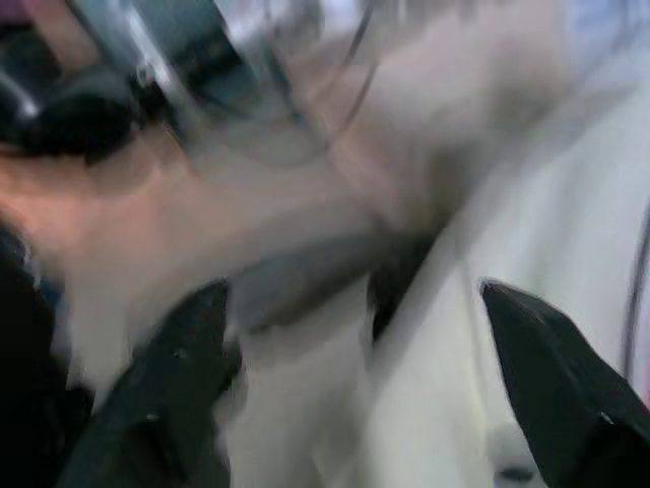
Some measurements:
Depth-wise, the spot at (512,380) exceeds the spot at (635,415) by 0.027 m.
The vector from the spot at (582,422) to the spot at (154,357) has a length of 0.073 m.
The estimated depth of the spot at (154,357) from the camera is 0.072 m.
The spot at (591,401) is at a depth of 0.067 m.
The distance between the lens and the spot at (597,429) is 0.065 m.
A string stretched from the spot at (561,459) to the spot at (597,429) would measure 0.012 m.
